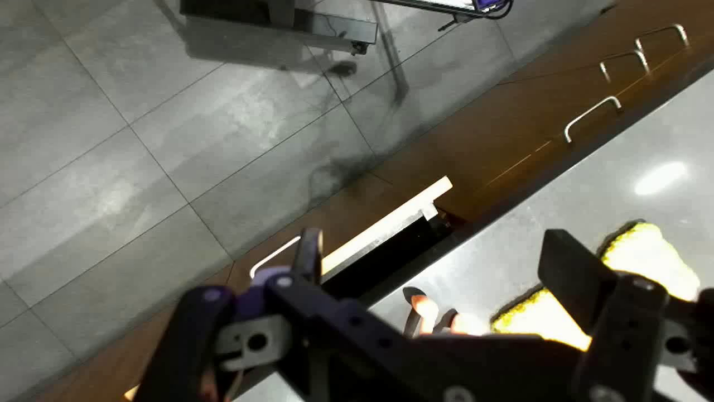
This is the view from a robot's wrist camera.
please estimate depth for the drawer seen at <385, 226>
0.54 meters
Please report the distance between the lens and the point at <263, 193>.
1.35 meters
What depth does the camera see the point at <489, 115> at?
1.09 meters
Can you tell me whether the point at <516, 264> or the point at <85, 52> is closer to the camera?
The point at <516, 264>
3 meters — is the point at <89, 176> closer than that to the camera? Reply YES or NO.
YES
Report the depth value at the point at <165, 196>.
1.30 meters
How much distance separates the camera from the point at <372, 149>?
1.39 meters
